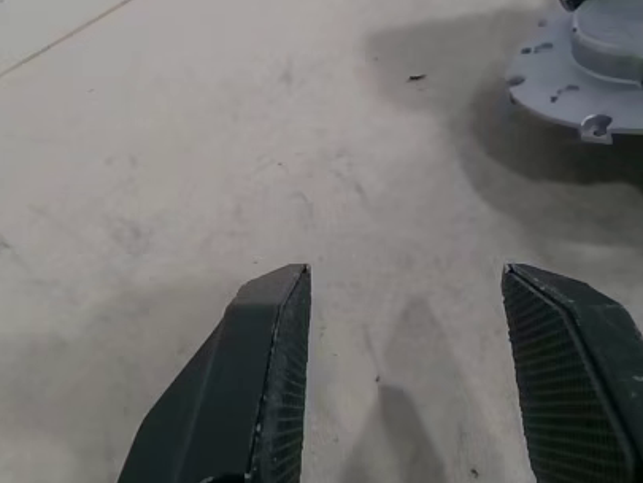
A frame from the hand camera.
Which is closer: the spot at pixel (448, 459), the spot at pixel (54, 194)? -> the spot at pixel (448, 459)
Estimate the distance between the camera and the spot at pixel (343, 423). (Unit: millimetres) -> approx. 129 millimetres
How far does the camera sit from the spot at pixel (302, 288) (millimetres)? -> approx. 120 millimetres
What's the z-distance of the spot at pixel (150, 207) from the camera (millimetres)? -> approx. 179 millimetres
I need to know if the spot at pixel (440, 26) is closer than 90 millimetres to the camera. -> no
I'd like the distance from the camera to the spot at pixel (504, 134). (Unit: millimetres) -> approx. 177 millimetres
What's the spatial distance between the spot at pixel (440, 26) and the spot at pixel (54, 194) (millimetres)? -> approx. 140 millimetres
